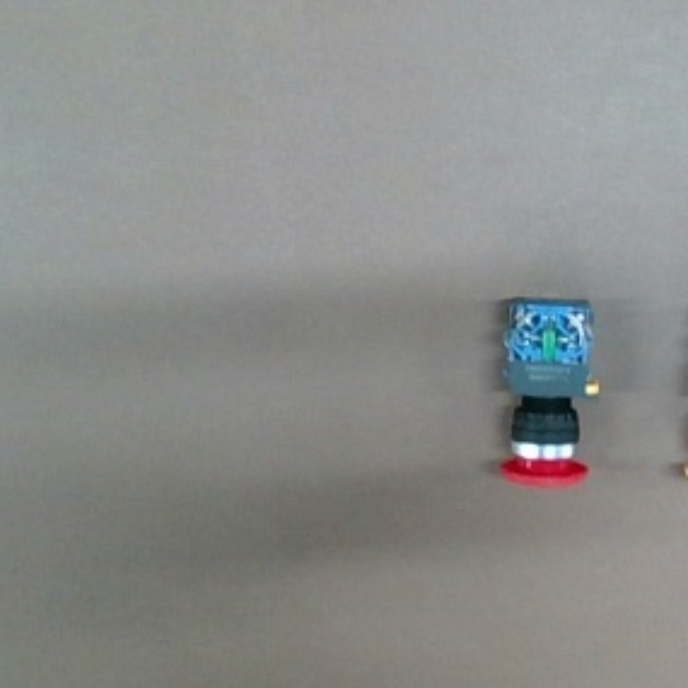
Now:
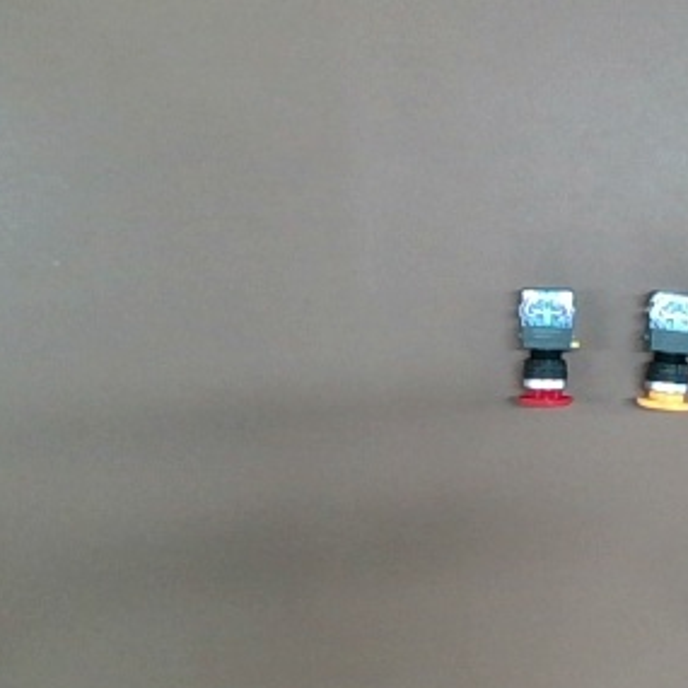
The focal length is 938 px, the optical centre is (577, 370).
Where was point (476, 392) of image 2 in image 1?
[438, 452]
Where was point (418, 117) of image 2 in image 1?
[346, 23]
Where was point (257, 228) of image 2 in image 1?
[95, 199]
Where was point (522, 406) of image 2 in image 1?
[509, 480]
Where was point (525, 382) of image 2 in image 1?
[513, 444]
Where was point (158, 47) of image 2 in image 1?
out of view
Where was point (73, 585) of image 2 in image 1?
out of view
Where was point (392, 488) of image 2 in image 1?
[314, 594]
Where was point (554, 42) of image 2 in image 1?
out of view
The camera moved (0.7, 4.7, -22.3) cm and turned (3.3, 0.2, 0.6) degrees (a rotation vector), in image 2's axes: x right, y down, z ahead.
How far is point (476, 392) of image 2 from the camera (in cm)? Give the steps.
Match in image 1: (438, 452)
Lens distortion: small
With the camera's turn undone = (438, 452) rotated by (-3.3, -0.2, -0.6) degrees = (435, 508)
Shift in y = 508 - 392 = 116 px
Pixels from centre = 508 - 370 = 138 px
Depth = (focal length × move down - pixels from centre × move ahead) / shift = (938 × 4.7 - 138 × (-22.3)) / 116 = (4408.6 - (-3077.4)) / 116 = 7486 / 116 = 64.5 cm
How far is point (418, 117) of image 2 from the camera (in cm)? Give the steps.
Match in image 1: (346, 23)
Lens distortion: small
With the camera's turn undone = (346, 23) rotated by (-3.3, -0.2, -0.6) degrees = (344, 85)
Shift in x = 344 - 418 = -74 px
Pixels from centre = 344 - 577 = -233 px
Depth = (focal length × move right - pixels from centre × move ahead) / shift = (938 × 0.7 - (-233) × (-22.3)) / (-74) = (656.6 - 5195.9) / (-74) = -4539.3 / (-74) = 61.3 cm
